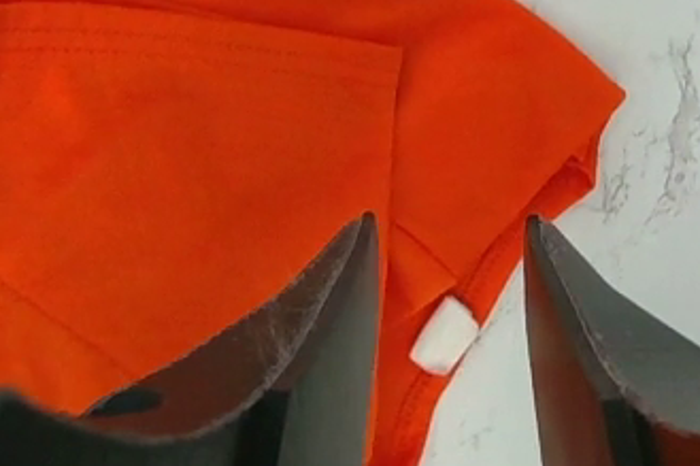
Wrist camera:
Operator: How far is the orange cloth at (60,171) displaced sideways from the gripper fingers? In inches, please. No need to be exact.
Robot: 5 inches left.
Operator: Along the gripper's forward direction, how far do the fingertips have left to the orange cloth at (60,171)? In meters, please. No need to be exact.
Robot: 0.07 meters.
